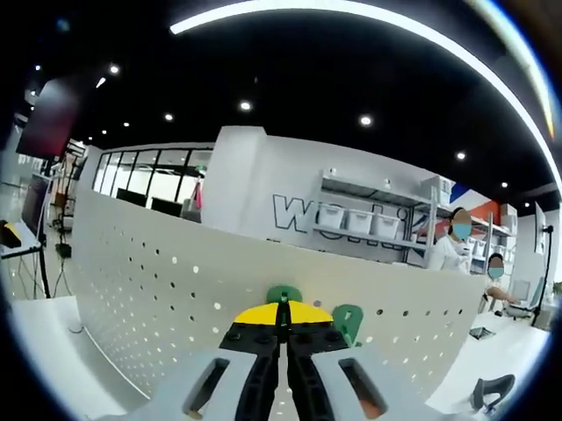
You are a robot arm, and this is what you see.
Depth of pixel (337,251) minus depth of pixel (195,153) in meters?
I'd say -0.98 m.
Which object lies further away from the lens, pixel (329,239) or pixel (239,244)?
Probably pixel (329,239).
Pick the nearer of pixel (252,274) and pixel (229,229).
Pixel (252,274), it seems.
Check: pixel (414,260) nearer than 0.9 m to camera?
nope
